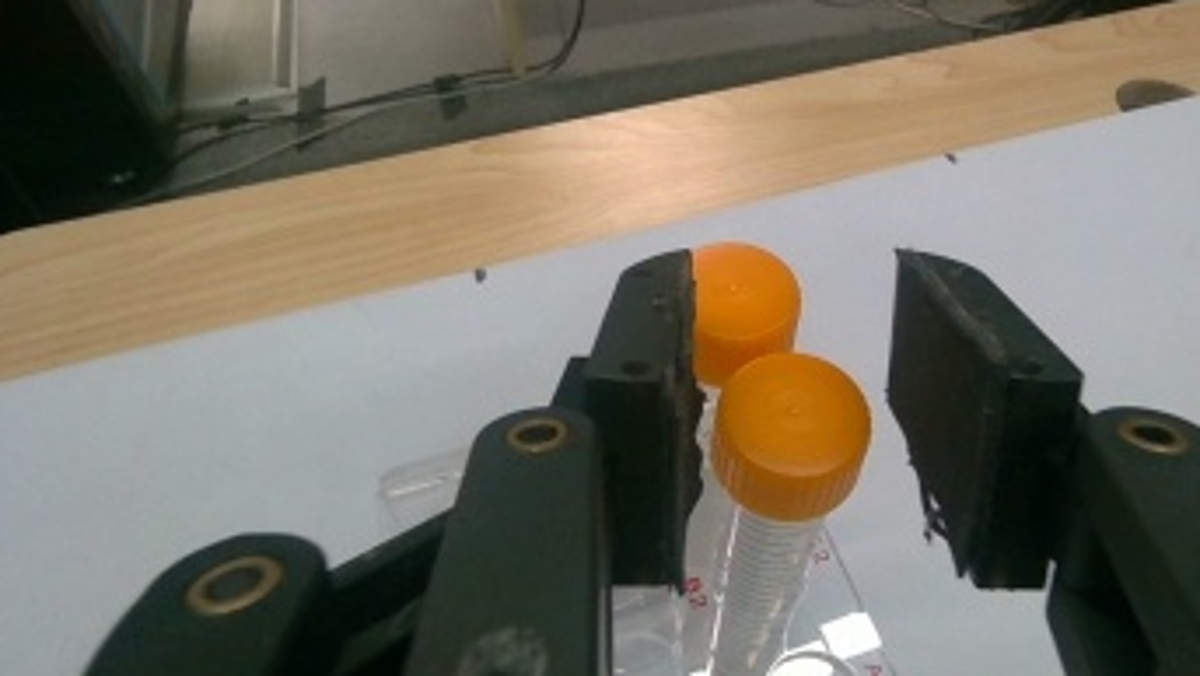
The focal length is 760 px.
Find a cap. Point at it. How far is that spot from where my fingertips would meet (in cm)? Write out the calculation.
Where the fingertips would meet: at (780, 355), depth: about 11.4 cm
Cap: at (792, 436), depth: about 8.6 cm
Forward = object depth - fingertip depth = 8.6 - 11.4 = -2.8 cm
Right of the fingertips: about -0.1 cm
Down from the fingertips: about 0.7 cm
Straight-line distance = sqrt(forward^2 + right^2 + down^2) = sqrt((-2.8)^2 + (-0.1)^2 + 0.7^2) = 2.9 cm
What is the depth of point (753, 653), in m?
0.124
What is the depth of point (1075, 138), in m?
0.337
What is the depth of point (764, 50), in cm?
160.8
